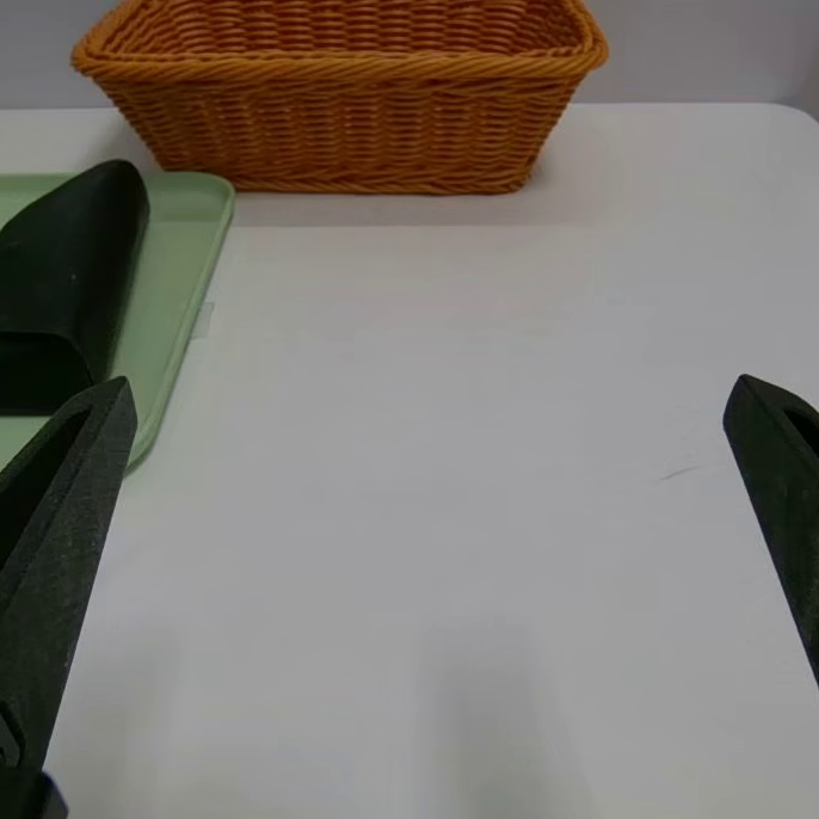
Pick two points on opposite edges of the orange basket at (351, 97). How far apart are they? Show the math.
Actual span ≈ 25.0 cm
Opposite edges: (110, 97), (570, 97)
Span in pixels = 570 - 110 = 460 px
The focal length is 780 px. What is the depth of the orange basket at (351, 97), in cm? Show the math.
Distance = focal length × actual span / span in pixels = 780 × 25.0 / 460 = 42.4 cm
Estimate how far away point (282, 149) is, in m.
0.450
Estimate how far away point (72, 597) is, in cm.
9.4
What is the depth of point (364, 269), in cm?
40.3
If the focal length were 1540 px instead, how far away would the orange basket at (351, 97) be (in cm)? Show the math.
Distance = focal length × actual span / span in pixels = 1540 × 25.0 / 460 = 83.7 cm
